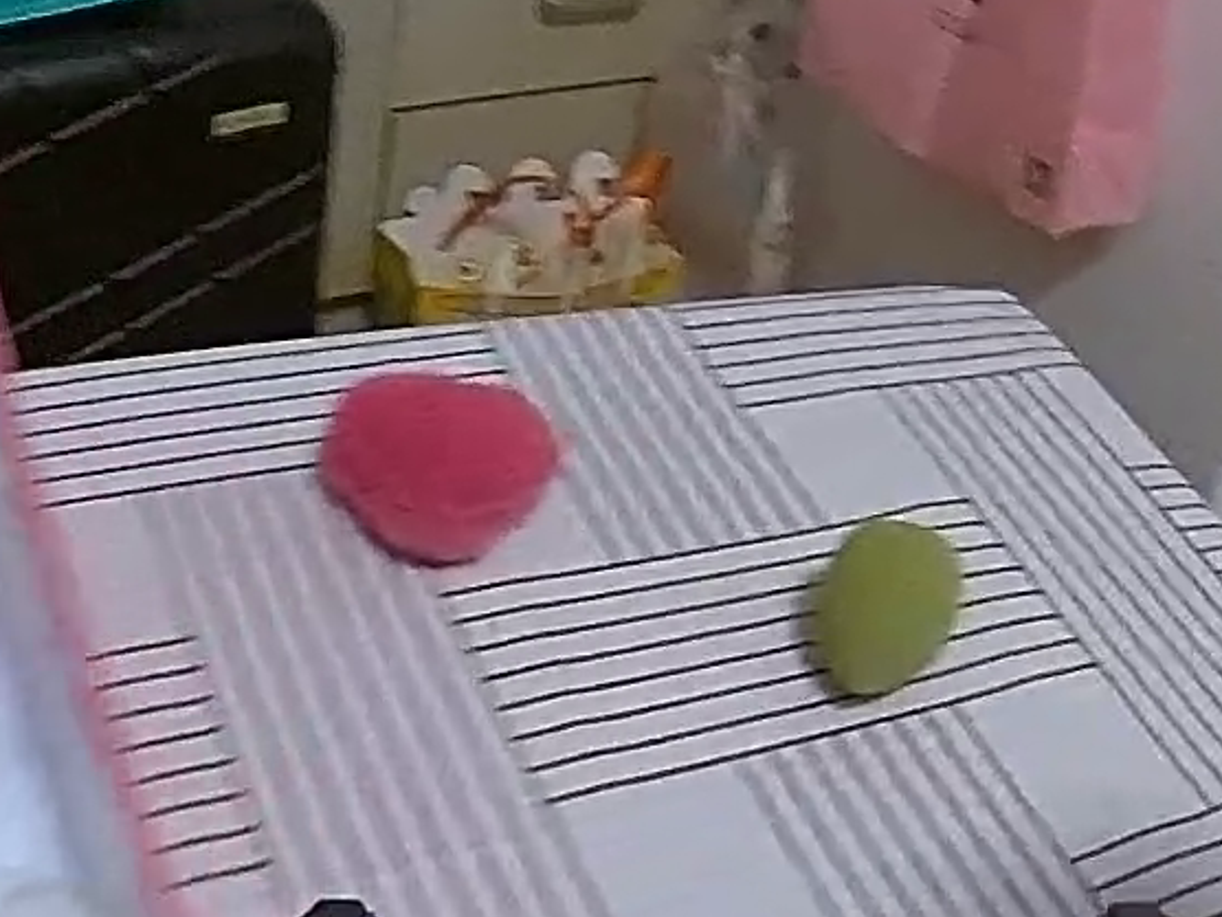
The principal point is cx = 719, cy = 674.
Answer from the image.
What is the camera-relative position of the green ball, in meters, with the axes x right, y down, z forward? 0.048, 0.010, 0.449
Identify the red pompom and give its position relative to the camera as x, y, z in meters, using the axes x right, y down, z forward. -0.076, -0.022, 0.444
